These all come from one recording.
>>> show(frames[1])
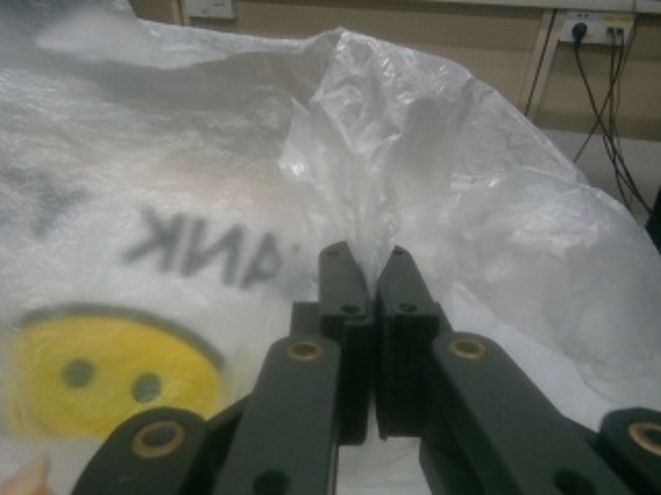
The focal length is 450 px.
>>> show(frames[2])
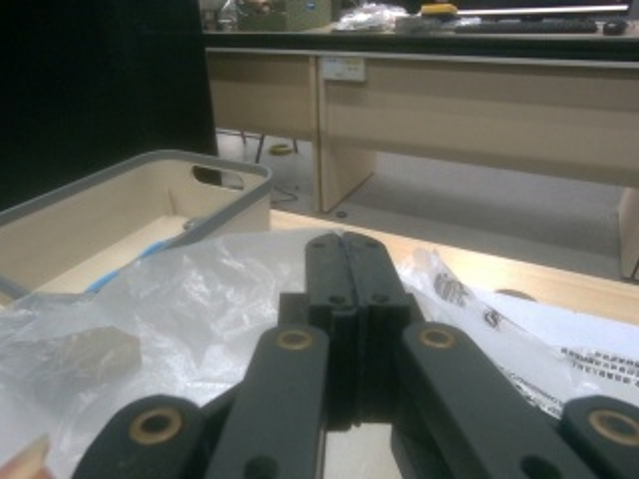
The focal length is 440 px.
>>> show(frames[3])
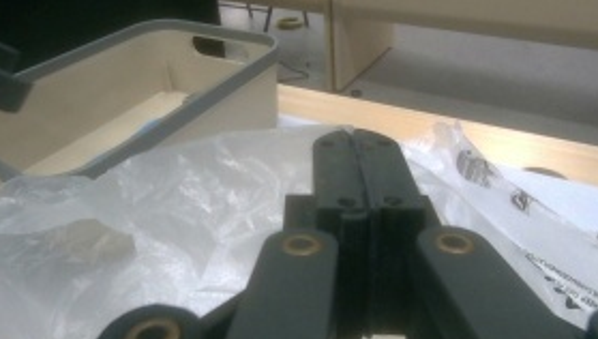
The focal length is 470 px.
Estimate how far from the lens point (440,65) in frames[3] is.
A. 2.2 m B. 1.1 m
A. 2.2 m
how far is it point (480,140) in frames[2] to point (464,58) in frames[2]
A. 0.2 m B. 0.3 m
B. 0.3 m
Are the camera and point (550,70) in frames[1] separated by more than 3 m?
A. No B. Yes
A. No
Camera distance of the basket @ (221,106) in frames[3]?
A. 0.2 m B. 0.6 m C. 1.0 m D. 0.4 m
D. 0.4 m
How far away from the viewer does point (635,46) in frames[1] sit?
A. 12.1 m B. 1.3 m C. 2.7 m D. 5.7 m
B. 1.3 m
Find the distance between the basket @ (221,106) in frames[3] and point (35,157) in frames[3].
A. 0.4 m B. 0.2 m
B. 0.2 m
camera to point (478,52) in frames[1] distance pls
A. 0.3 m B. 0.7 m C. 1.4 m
C. 1.4 m
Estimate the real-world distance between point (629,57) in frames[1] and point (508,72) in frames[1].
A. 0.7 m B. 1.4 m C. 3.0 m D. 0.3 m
D. 0.3 m
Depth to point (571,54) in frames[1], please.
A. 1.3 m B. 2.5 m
A. 1.3 m
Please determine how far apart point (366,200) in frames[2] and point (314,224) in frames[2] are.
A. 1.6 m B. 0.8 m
A. 1.6 m
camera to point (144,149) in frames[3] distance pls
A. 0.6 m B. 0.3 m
B. 0.3 m
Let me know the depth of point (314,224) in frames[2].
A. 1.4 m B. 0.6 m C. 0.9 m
B. 0.6 m
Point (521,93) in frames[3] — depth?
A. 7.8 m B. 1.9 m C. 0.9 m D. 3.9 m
B. 1.9 m
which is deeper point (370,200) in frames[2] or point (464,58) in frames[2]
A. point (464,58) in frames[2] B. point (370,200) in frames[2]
B. point (370,200) in frames[2]
